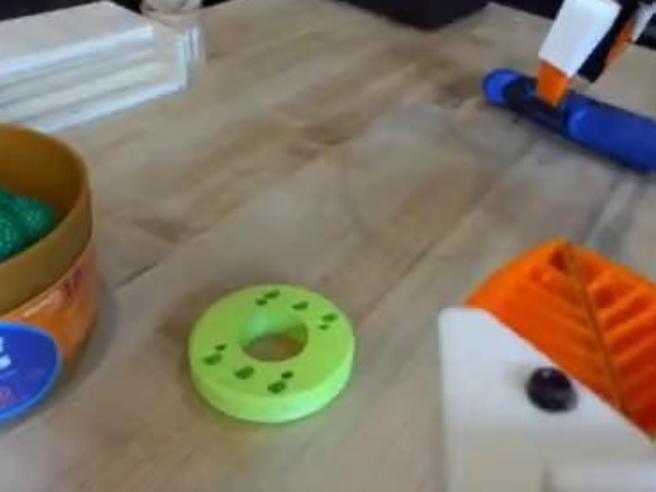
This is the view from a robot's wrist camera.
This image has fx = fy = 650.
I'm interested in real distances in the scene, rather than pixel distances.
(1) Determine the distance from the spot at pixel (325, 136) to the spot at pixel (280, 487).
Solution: 0.348 m
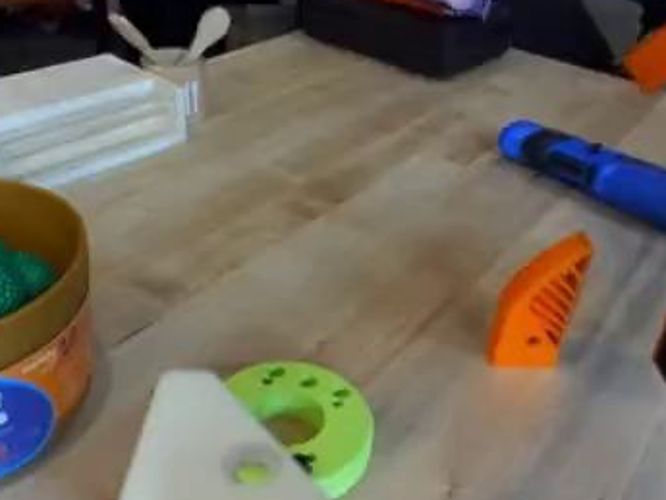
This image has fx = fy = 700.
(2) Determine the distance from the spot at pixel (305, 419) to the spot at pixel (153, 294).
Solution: 0.154 m
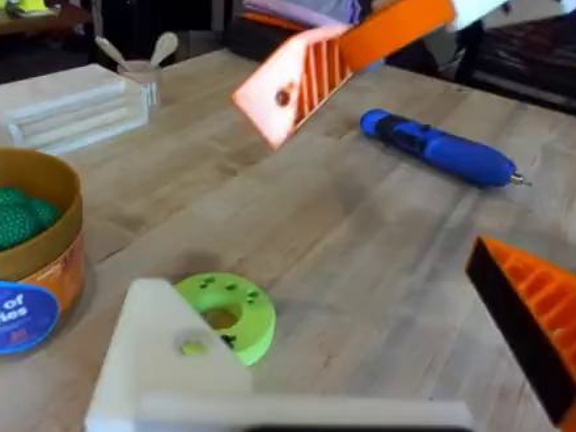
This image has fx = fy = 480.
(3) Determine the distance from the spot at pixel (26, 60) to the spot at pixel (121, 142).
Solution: 2.678 m
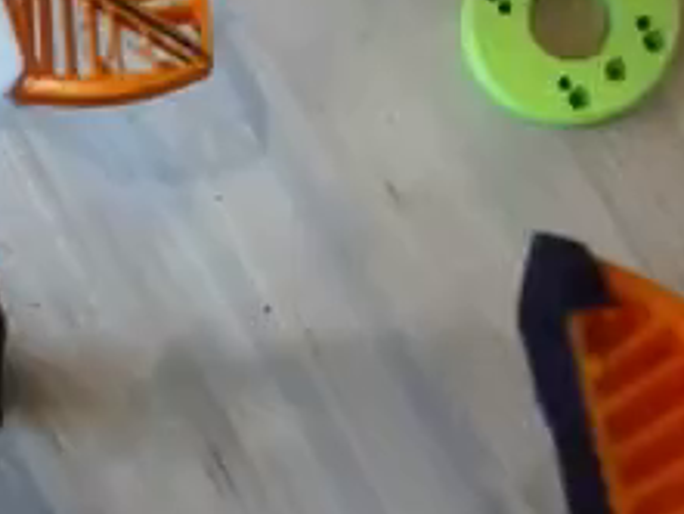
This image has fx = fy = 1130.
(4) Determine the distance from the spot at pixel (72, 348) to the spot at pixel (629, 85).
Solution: 0.262 m
